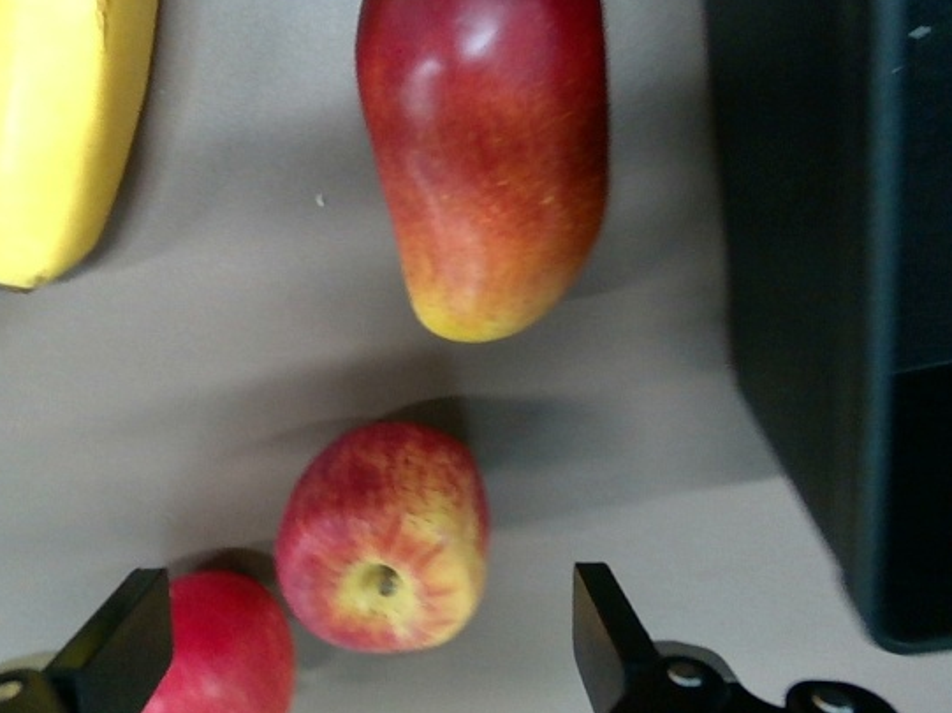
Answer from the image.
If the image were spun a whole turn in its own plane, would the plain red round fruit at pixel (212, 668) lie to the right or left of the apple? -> left
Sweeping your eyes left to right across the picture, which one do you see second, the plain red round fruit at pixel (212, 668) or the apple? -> the apple
